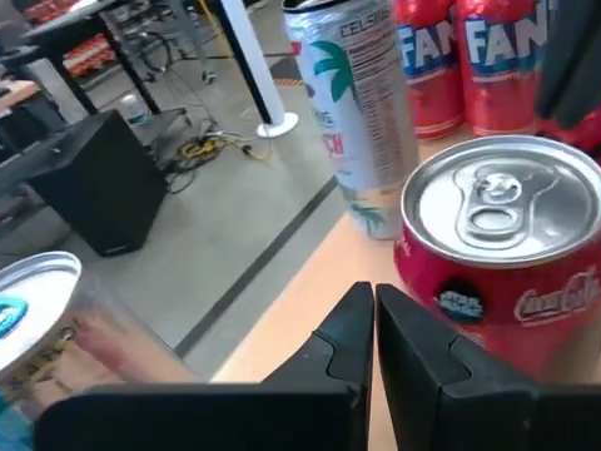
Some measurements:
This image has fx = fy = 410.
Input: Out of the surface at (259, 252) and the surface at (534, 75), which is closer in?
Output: The surface at (534, 75)
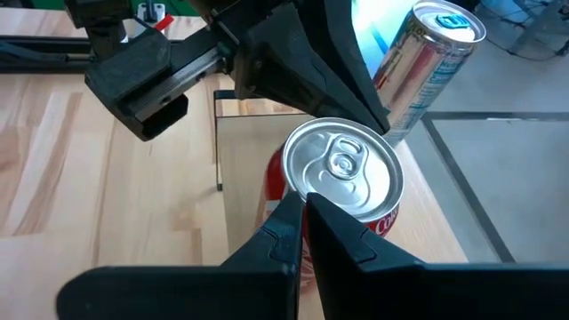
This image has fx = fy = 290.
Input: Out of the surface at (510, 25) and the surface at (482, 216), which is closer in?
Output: The surface at (482, 216)
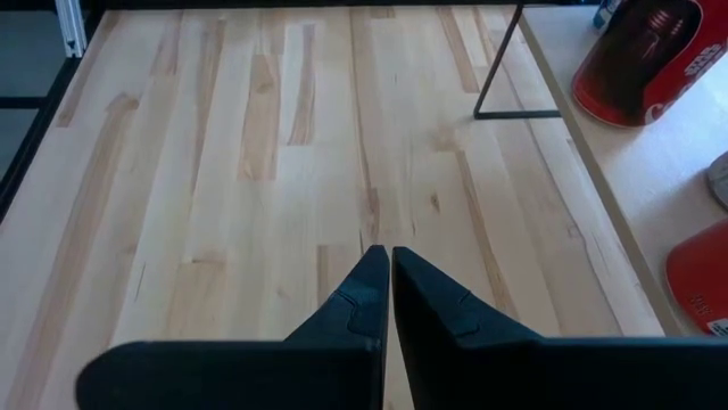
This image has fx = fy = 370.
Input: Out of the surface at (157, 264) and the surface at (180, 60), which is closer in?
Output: The surface at (157, 264)
